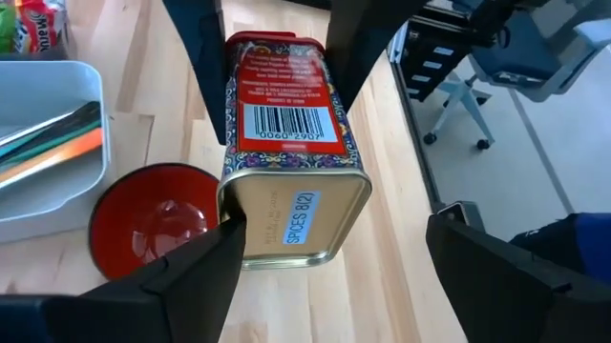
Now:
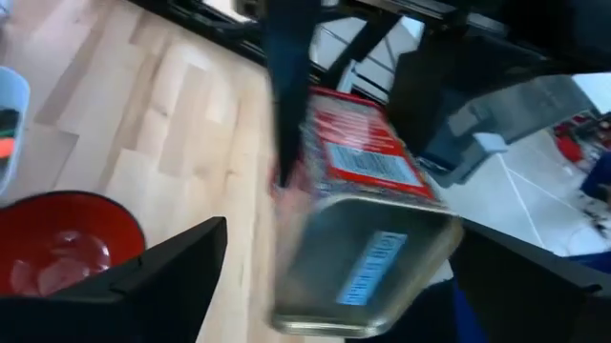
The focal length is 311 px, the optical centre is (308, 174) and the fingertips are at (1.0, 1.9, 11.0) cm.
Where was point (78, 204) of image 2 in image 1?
[167, 175]
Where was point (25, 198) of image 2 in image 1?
[122, 177]
